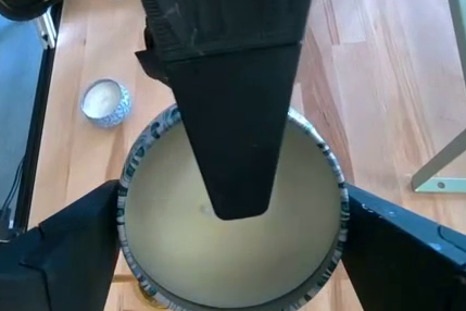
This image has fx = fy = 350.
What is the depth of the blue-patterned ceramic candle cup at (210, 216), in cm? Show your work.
True span ≈ 5.9 cm
Edges: (117, 214), (346, 220)
Apparent span = √((346 − 117)² + (220 − 214)²) = 229 px
Depth = focal length × true span ÷ apparent span = 350 × 5.9 ÷ 229 = 9.0 cm
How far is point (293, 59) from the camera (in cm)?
7.2
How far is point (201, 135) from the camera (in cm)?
7.8
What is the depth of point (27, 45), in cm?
175.8
